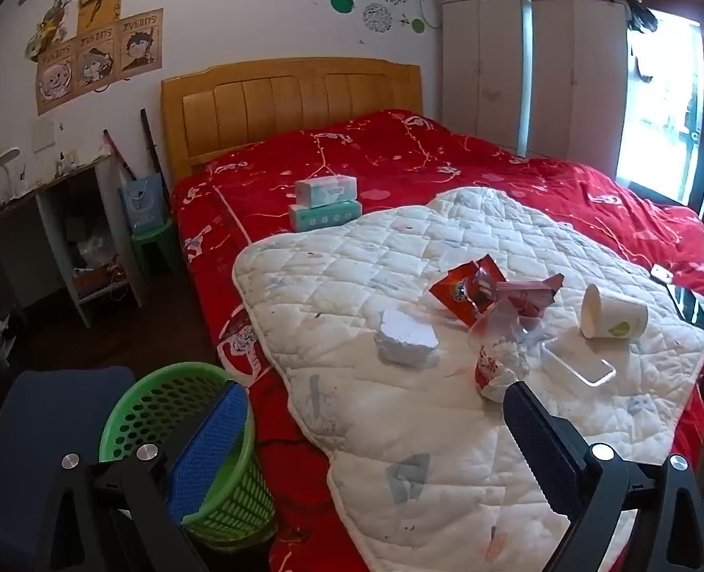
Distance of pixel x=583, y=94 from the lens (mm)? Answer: Roughly 1279 millimetres.
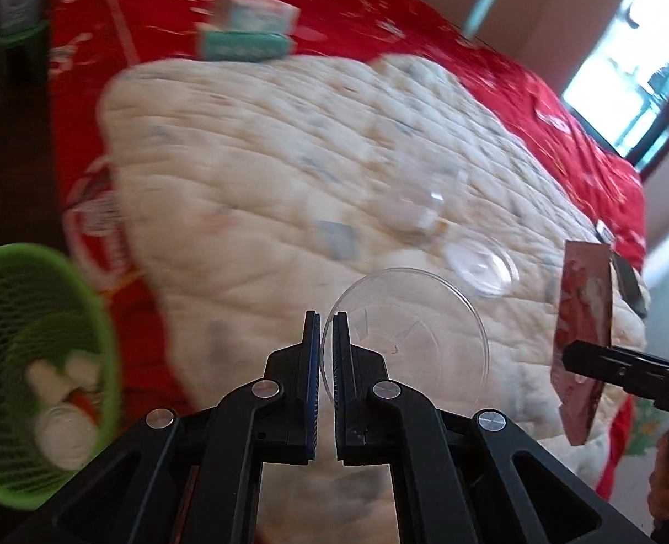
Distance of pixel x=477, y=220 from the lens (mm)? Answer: Roughly 398 millimetres.
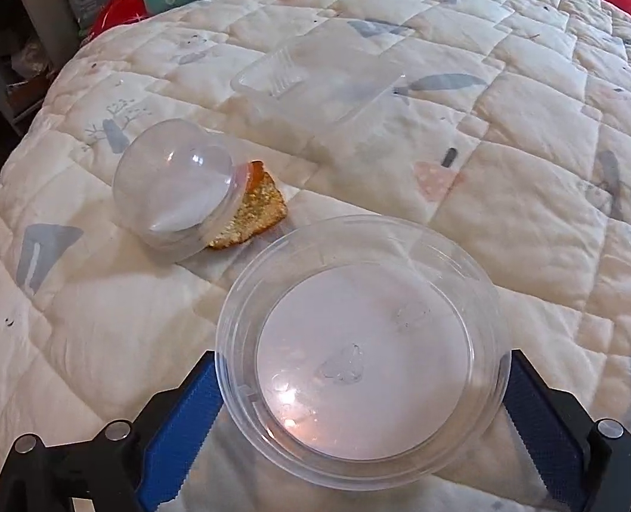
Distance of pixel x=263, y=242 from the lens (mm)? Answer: Roughly 162 millimetres.
